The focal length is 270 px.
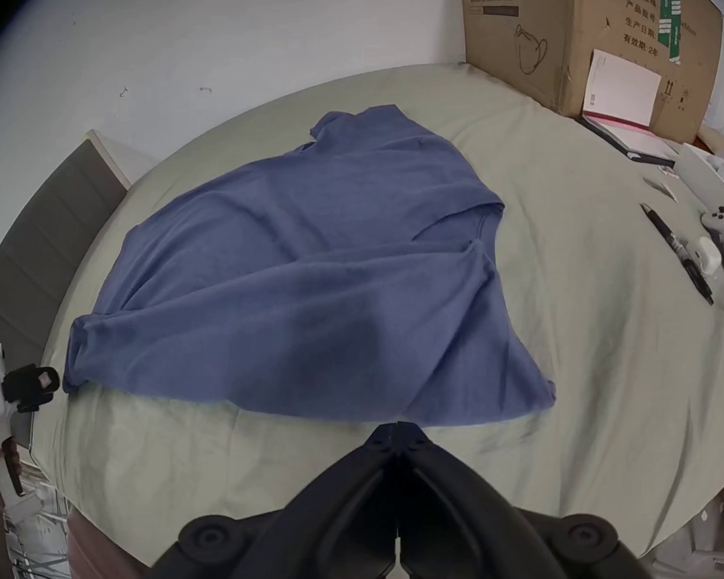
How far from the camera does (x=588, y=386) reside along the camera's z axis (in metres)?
0.125

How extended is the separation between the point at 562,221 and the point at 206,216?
440 millimetres

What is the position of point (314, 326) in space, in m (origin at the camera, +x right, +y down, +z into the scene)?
(-0.033, 0.025, 0.183)

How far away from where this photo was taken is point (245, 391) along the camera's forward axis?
17.8 cm

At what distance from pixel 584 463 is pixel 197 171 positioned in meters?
0.787

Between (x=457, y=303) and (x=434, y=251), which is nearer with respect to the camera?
(x=457, y=303)

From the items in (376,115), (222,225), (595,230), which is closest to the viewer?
(595,230)

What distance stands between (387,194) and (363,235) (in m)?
0.064

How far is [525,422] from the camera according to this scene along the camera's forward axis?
0.418 feet

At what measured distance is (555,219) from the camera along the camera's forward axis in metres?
0.208

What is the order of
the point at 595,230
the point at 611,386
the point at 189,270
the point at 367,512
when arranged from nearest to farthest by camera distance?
the point at 367,512, the point at 611,386, the point at 595,230, the point at 189,270

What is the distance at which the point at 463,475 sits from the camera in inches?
2.36

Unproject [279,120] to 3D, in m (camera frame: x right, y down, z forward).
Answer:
(-0.212, -0.416, 0.573)

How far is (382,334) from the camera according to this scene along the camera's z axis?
0.550 ft

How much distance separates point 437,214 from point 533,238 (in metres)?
0.090

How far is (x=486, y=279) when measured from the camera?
186mm

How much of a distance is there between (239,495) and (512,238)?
0.296 metres

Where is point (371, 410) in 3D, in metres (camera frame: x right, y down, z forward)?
(0.005, 0.074, 0.154)

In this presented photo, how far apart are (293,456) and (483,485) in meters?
0.137

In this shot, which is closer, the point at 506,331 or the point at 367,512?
the point at 367,512

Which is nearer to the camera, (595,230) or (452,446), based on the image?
(452,446)

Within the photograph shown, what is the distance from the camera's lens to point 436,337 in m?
0.166

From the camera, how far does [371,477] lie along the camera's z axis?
6.6cm
